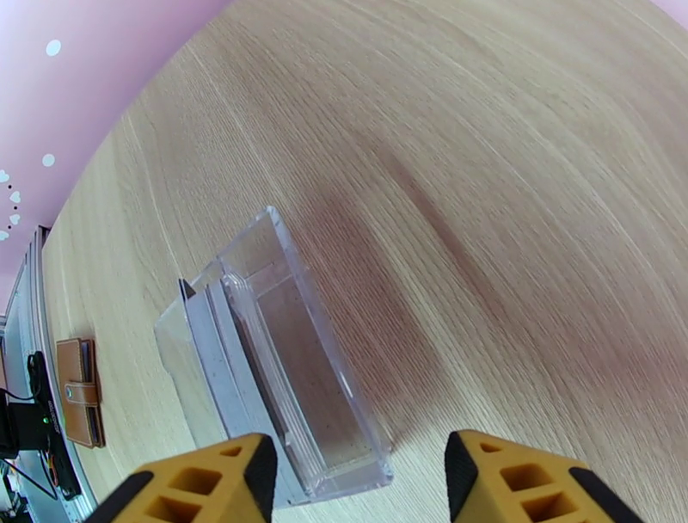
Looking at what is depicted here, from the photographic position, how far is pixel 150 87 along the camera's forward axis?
0.31 metres

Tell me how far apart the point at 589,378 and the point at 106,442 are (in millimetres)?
367

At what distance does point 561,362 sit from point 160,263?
0.845 ft

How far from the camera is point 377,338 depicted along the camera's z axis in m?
0.17

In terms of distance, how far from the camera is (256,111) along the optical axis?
0.750 ft

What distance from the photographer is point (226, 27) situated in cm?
27.9

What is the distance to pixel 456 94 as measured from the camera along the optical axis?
17.7 cm

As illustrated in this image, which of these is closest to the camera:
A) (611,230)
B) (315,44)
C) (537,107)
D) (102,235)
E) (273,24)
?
(611,230)

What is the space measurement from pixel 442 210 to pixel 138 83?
446mm

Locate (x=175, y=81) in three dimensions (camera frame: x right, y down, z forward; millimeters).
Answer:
(-183, -188, 287)

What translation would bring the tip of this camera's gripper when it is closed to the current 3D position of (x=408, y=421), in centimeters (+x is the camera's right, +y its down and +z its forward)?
(2.0, 2.0, 6.6)

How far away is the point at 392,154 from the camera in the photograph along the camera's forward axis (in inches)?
7.23

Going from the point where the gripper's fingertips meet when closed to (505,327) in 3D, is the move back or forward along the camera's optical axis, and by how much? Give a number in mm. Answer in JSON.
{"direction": "forward", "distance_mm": 59}

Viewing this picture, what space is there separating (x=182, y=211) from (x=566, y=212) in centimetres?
24.1

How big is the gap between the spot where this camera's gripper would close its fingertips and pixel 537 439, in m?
0.09

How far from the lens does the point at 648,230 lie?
12.8 centimetres

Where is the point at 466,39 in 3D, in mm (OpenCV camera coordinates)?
(66, -142, 181)

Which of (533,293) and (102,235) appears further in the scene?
(102,235)

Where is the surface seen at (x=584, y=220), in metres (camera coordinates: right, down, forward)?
(0.104, -0.023, 0.142)

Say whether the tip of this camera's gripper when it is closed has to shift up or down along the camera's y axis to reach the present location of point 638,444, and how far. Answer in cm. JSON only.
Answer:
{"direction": "down", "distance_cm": 3.2}

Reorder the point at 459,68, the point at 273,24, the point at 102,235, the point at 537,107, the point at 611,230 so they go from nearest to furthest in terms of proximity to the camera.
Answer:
the point at 611,230 < the point at 537,107 < the point at 459,68 < the point at 273,24 < the point at 102,235

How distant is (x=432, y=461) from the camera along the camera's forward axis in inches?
5.80

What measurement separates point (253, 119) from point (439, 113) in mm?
128

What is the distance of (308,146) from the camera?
20.5 cm

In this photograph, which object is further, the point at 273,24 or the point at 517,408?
the point at 273,24

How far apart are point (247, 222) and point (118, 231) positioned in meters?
0.16
